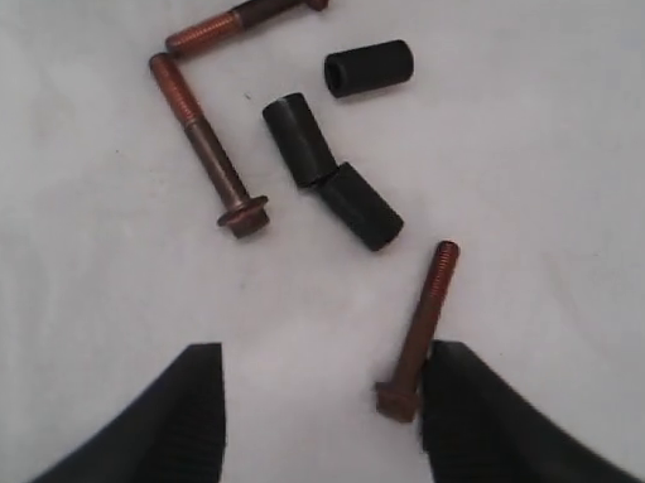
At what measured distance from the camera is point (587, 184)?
305mm

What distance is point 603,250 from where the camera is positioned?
0.302m

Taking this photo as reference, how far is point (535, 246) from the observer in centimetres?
29.0

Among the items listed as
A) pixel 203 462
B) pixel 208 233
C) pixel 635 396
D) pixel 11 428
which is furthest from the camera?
pixel 635 396

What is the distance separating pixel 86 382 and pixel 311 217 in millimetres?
103

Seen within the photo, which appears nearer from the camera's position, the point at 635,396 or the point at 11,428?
the point at 11,428

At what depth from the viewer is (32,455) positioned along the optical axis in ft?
0.684

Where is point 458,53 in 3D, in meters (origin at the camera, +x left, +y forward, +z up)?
(-0.064, 0.292, 0.088)

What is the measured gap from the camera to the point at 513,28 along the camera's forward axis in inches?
12.01

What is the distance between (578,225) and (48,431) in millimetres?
242

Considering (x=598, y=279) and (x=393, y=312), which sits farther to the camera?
(x=598, y=279)

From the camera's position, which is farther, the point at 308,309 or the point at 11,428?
the point at 308,309

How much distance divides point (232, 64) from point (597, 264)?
0.193 m

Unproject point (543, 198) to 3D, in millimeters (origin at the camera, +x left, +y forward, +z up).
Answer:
(-104, 295, 20)

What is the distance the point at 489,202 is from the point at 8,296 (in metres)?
0.199

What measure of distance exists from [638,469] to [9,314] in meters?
0.272

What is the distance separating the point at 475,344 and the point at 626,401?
0.083 m

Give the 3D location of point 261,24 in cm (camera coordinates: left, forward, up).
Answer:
(2.5, 25.9, 9.1)

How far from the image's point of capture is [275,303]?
24.4 centimetres

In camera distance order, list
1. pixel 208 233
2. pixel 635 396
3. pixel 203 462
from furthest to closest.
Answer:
pixel 635 396 > pixel 208 233 > pixel 203 462

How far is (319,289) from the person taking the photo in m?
0.251

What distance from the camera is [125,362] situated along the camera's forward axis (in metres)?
0.222

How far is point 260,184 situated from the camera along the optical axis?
9.80 inches
